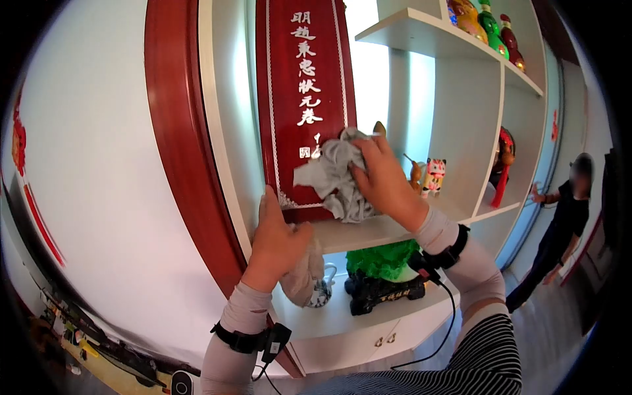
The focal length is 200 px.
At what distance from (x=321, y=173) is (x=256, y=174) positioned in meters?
0.13

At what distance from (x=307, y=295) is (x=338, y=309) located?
355 millimetres

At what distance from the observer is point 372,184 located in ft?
0.94

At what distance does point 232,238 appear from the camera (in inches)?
11.03

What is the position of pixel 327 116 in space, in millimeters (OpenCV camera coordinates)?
(31, -142, 325)

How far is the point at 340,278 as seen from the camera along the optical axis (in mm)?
701

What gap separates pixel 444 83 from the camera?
37.0 centimetres

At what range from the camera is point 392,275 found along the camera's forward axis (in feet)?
1.67

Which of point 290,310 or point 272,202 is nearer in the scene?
point 272,202

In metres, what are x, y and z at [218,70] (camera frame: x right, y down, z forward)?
(-0.170, -0.243, 0.295)

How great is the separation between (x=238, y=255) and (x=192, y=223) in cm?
8.7

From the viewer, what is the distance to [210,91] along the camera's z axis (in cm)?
17.9

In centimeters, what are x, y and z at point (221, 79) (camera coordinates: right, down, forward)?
(-16.1, -22.0, 29.9)

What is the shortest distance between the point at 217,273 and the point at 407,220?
32.2 cm

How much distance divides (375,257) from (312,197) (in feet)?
0.90

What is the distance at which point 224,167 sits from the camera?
0.23 metres

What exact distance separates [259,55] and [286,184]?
240mm

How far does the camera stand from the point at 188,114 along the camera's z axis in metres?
0.18

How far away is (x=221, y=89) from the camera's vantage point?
302 mm
